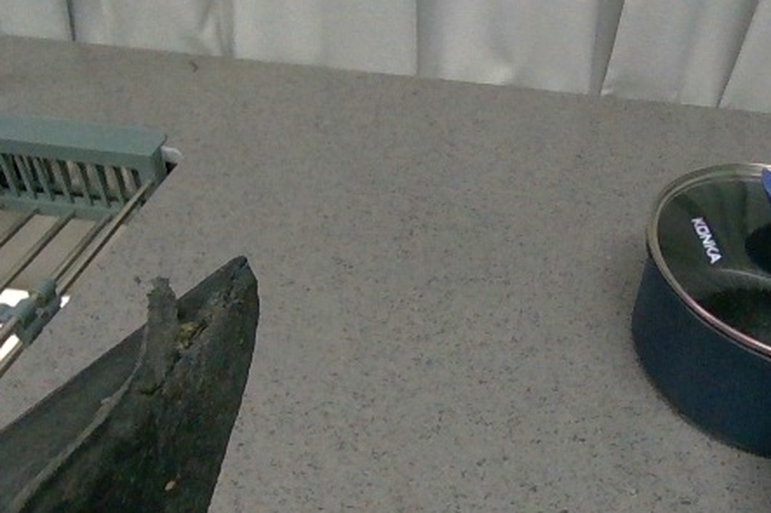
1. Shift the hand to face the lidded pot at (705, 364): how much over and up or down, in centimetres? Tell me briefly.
Translate 11.2 cm to the right and 21.5 cm down.
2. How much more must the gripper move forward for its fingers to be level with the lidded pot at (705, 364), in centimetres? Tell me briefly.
Still 18.7 cm.
